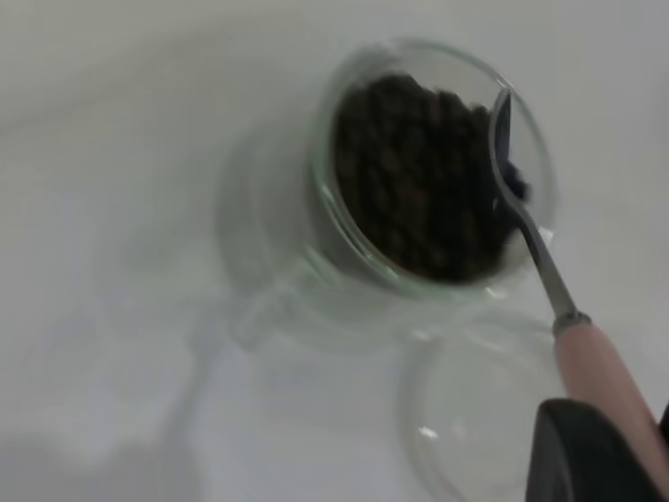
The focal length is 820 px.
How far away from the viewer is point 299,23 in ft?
1.163

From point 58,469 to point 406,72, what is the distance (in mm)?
179

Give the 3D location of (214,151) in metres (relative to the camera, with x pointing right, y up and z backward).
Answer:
(-0.048, 0.039, -0.324)

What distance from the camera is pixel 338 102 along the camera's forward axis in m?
0.264

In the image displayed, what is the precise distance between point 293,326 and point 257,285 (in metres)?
0.021

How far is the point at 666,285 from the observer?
391 mm

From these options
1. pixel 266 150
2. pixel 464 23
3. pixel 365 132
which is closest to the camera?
pixel 365 132

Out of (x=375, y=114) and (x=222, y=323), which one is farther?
(x=222, y=323)

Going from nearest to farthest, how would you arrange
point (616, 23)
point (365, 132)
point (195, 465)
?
point (365, 132) < point (195, 465) < point (616, 23)

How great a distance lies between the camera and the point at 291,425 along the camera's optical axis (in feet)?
1.005

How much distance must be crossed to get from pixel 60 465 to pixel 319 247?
11.5 cm

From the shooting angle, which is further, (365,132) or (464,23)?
(464,23)

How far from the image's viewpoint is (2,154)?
0.292 metres

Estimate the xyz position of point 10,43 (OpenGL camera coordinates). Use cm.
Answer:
(-12.0, 7.7, -30.3)

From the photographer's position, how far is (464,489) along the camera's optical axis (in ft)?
1.064

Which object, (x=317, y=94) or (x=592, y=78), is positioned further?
(x=592, y=78)

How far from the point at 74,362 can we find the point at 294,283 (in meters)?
0.088

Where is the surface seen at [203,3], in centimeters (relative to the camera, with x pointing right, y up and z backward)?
(-5.4, 10.2, -33.9)

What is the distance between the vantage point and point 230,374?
0.303 metres

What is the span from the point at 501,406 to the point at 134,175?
175mm

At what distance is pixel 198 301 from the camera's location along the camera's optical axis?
30.5cm

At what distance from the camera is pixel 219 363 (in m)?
0.302

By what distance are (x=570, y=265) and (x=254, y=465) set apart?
171 millimetres
